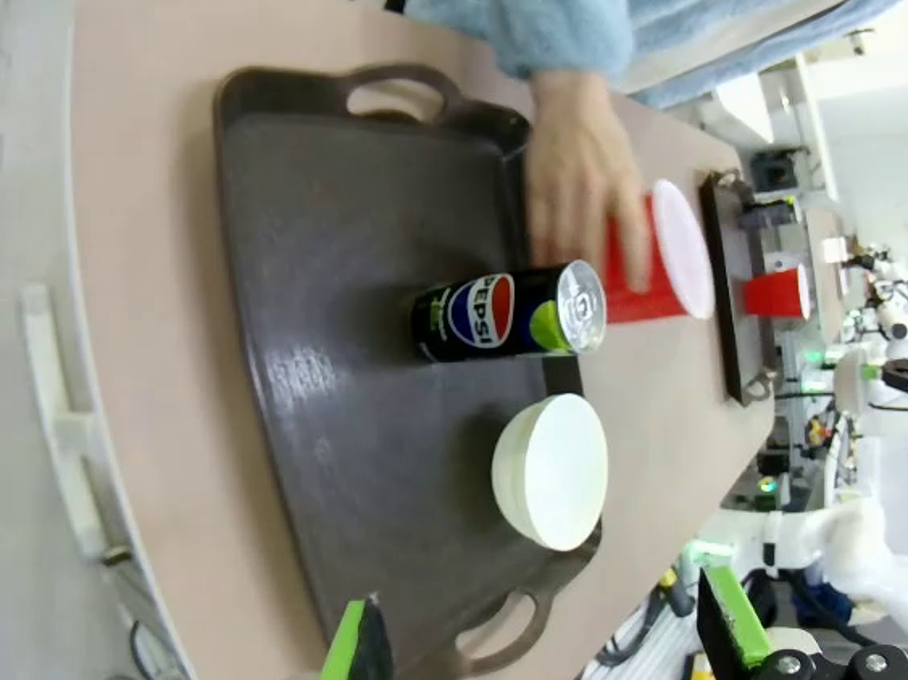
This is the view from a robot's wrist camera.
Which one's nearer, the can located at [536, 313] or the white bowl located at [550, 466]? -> can
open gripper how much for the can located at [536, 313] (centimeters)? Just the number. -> 4.5
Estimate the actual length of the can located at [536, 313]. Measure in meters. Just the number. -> 0.118
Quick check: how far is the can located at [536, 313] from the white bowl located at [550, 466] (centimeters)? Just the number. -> 13.6
